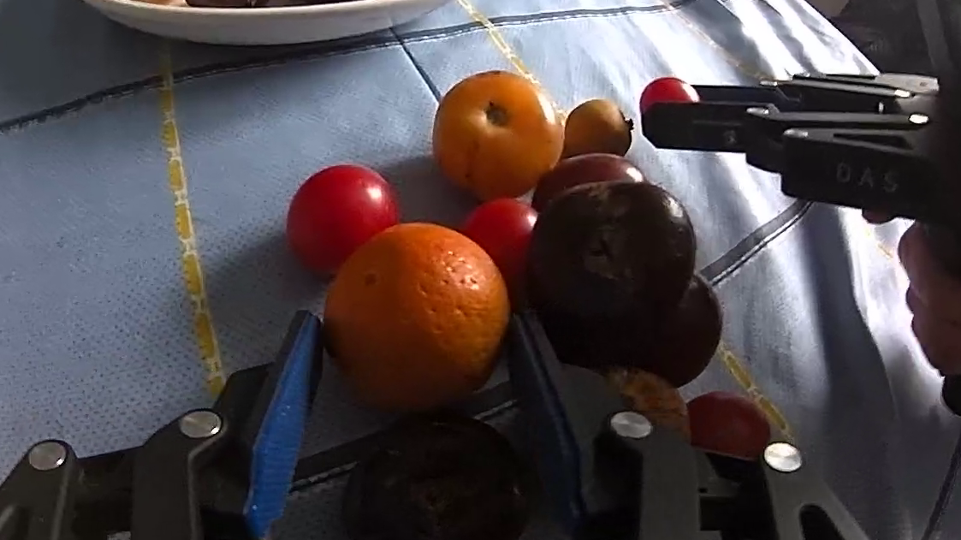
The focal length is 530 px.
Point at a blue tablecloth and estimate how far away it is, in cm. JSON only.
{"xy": [20, 180], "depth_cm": 16.2}
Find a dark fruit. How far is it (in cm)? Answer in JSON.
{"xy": [608, 267], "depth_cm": 11.6}
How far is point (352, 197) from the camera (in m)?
0.144
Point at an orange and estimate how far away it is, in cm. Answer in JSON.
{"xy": [418, 313], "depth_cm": 10.8}
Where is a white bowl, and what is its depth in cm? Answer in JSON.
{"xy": [121, 10], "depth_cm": 18.0}
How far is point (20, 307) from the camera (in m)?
0.132
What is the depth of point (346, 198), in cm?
14.3
